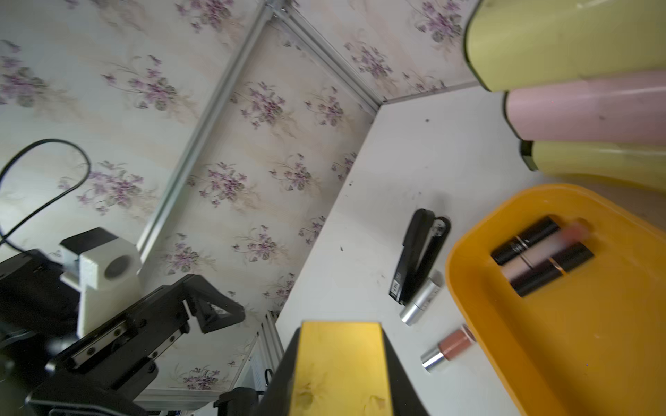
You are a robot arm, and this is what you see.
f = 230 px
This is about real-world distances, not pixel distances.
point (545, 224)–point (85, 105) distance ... 32.0 in
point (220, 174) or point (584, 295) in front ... point (584, 295)
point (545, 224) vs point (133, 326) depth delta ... 2.2 in
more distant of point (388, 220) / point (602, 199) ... point (388, 220)
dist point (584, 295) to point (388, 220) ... 12.0 in
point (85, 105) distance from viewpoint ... 18.8 in
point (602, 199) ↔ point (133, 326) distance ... 17.3 in
